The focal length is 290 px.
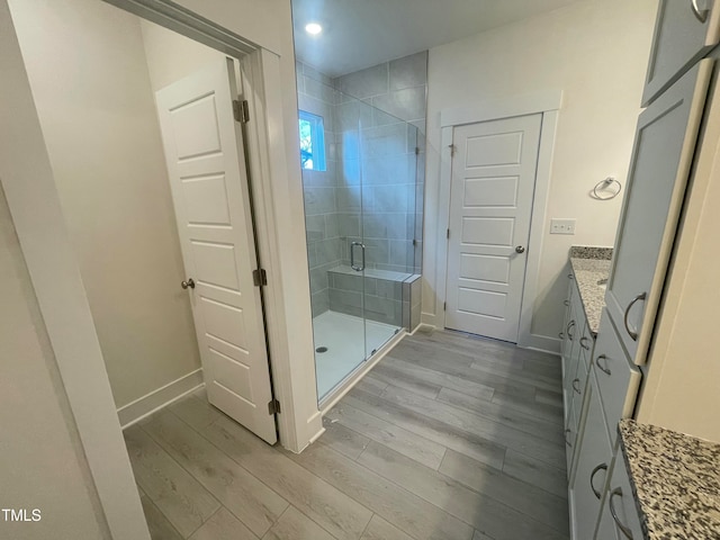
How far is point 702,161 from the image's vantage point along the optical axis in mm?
534

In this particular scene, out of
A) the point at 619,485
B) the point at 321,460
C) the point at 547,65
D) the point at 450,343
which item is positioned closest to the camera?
the point at 619,485

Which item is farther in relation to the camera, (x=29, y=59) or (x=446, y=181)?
(x=446, y=181)

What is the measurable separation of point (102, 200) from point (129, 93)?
71 cm

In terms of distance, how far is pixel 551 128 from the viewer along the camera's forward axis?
2.33m

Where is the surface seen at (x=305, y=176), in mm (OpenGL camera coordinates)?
(-549, 945, -2871)

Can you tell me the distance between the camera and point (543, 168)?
2.43 m

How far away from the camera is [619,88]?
210 centimetres

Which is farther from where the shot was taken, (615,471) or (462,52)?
(462,52)

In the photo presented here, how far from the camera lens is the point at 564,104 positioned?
2.27 meters

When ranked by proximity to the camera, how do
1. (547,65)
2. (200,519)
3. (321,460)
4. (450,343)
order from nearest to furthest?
(200,519)
(321,460)
(547,65)
(450,343)

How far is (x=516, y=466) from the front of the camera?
1589 mm

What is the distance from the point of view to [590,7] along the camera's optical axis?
6.77ft

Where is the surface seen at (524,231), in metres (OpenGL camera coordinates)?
(1.50, 0.35, -2.61)

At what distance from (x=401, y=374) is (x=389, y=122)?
2.52 m

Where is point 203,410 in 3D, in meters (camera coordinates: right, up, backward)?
(-1.15, -1.03, -2.09)

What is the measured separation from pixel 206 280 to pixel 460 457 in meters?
1.86

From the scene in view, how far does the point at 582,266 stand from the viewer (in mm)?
2176

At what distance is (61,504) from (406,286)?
8.88 feet

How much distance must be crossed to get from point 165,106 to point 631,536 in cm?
244

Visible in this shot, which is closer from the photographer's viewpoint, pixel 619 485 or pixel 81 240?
pixel 619 485

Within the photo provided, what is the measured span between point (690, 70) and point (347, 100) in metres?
2.88

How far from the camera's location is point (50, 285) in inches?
29.1
